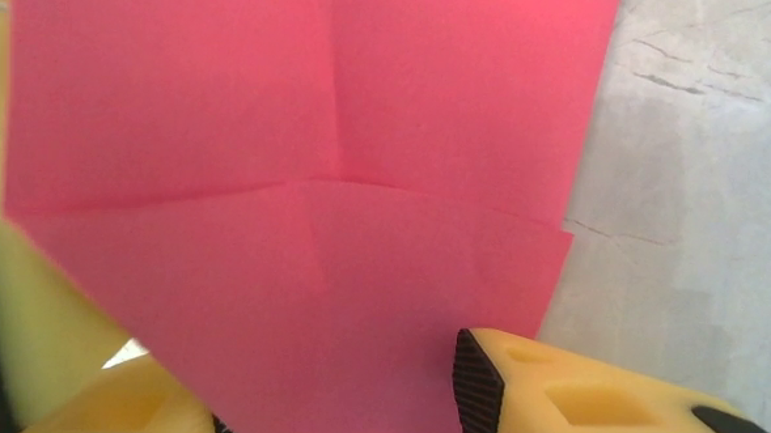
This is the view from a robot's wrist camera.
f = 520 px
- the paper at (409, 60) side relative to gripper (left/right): right
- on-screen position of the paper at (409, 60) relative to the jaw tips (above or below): above
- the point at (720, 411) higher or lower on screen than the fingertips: lower
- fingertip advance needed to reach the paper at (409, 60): 3 cm
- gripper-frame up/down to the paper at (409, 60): up: 5 cm
